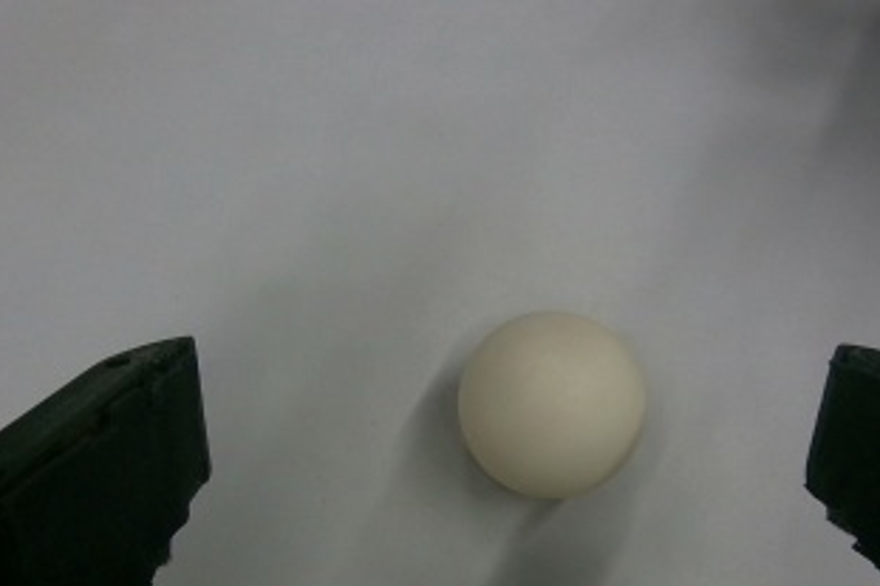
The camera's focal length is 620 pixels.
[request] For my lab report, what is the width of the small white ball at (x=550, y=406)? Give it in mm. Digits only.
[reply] 39
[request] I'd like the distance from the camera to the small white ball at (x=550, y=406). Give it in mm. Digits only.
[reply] 119
